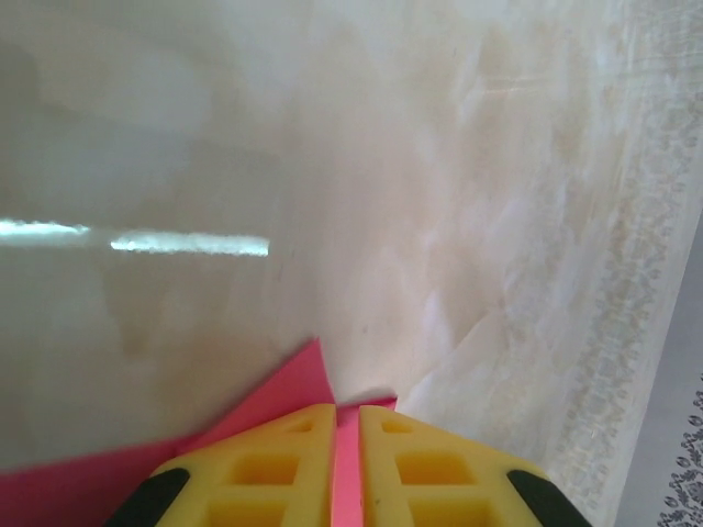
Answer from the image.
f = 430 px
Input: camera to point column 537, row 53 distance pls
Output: It's roughly 0.129 m from the lens.
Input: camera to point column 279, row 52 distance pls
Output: It's roughly 0.069 m from the lens.
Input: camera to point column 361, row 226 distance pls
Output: It's roughly 0.091 m from the lens.
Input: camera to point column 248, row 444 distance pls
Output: It's roughly 0.071 m from the lens.
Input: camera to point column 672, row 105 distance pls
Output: It's roughly 0.268 m from the lens.
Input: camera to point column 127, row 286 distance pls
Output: It's roughly 0.060 m from the lens.
